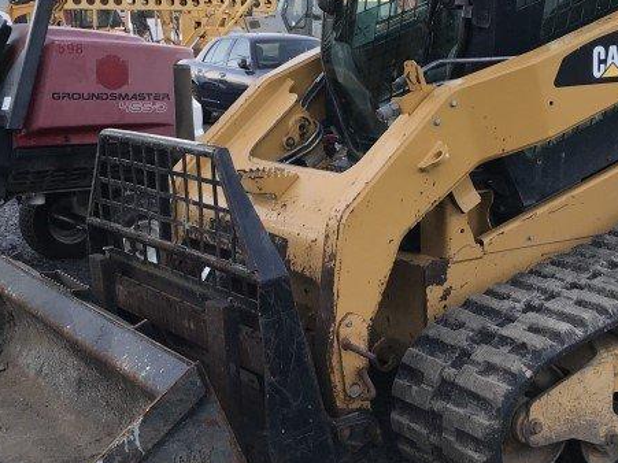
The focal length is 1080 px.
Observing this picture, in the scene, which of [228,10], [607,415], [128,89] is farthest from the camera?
[228,10]

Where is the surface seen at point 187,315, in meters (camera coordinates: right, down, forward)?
(-0.42, 0.29, 3.74)

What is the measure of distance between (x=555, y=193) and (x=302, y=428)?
1.38m

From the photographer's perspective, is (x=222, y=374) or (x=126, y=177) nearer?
(x=222, y=374)

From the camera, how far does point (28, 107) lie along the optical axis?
256 inches

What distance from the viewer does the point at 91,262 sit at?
4263 mm

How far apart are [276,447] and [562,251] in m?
1.40

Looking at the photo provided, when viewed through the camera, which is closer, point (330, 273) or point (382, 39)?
point (330, 273)

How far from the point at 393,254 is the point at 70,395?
1284 millimetres

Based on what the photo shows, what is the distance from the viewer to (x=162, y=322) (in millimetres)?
3920

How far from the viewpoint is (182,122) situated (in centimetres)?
747

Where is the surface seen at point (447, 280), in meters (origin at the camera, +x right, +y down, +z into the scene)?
(0.48, 0.17, 3.76)

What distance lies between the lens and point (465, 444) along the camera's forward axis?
3.35 meters

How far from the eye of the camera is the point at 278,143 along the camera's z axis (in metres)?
4.64

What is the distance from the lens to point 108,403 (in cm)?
365

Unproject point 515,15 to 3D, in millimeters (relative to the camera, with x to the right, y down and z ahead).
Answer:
(744, -776, 3833)

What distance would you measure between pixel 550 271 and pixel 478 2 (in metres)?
0.99

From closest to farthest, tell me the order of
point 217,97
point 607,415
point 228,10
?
point 607,415, point 217,97, point 228,10

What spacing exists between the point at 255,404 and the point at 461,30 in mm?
1492

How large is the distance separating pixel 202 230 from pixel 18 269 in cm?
97

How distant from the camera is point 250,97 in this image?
4.74 meters

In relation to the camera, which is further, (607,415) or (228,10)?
(228,10)

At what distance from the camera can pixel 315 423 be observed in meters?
3.36
